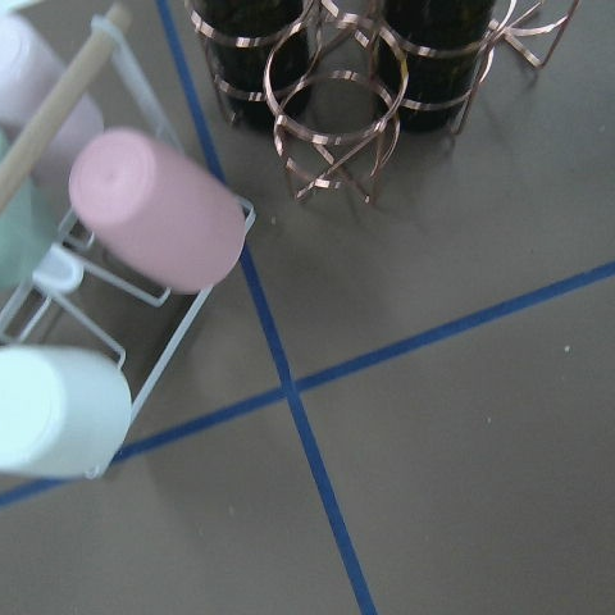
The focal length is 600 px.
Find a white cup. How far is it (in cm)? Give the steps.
Position in the image: (37, 410)
Edge pixels: (41, 346), (41, 475)
Apparent span = 475 - 346 = 129 px
True span ≈ 6.8 cm
Distance = focal length * true span / apparent span = 600 * 6.8 / 129 = 31.6 cm
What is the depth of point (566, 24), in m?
0.485
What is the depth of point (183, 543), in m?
0.423
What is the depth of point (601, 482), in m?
0.410
